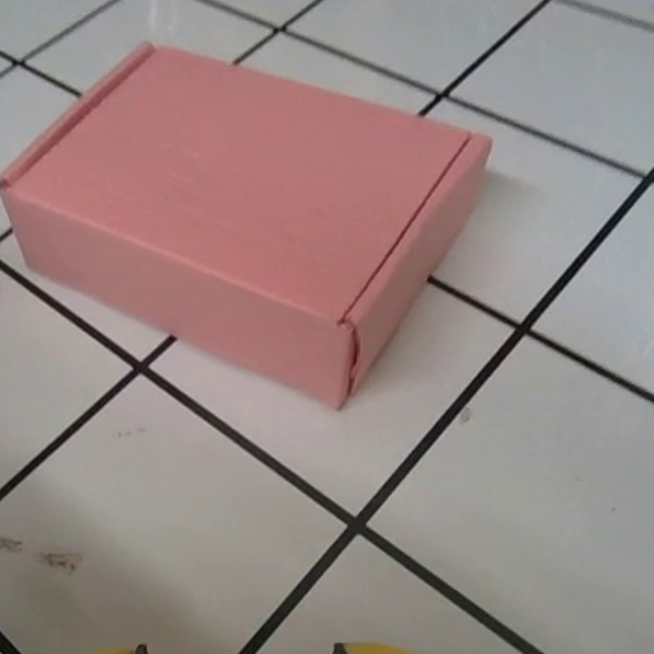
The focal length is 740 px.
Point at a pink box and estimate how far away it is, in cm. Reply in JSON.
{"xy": [268, 216], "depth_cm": 25.2}
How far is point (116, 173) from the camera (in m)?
0.272
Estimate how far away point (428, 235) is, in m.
0.251
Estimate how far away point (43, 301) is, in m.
0.298
